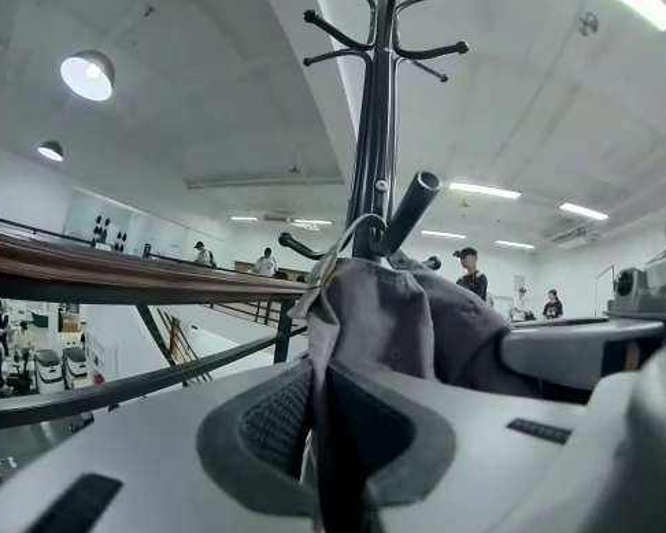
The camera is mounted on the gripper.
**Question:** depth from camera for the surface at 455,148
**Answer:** 281 centimetres

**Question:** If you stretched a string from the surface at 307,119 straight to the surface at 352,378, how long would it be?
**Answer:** 337 centimetres

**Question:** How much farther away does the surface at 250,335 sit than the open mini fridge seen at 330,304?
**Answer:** Open mini fridge not found

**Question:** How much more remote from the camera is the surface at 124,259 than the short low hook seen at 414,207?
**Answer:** 13 centimetres

